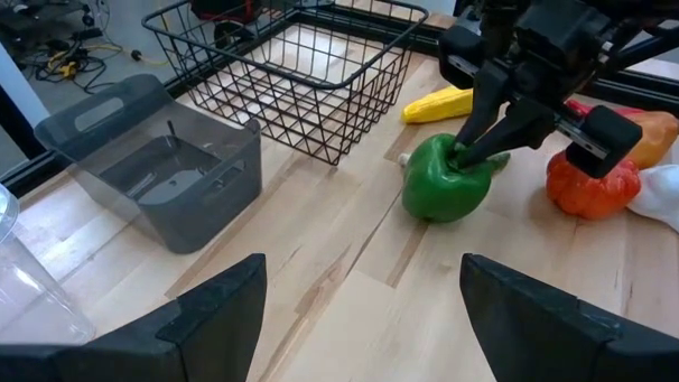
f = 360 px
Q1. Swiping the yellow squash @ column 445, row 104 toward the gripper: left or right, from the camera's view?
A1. left

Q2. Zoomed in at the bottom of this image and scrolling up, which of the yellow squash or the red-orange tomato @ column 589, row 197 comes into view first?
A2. the red-orange tomato

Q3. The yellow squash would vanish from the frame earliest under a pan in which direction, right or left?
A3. left

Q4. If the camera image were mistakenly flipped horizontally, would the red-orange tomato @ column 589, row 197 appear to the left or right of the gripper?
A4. left

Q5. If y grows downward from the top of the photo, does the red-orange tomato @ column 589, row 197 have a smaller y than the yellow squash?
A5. no

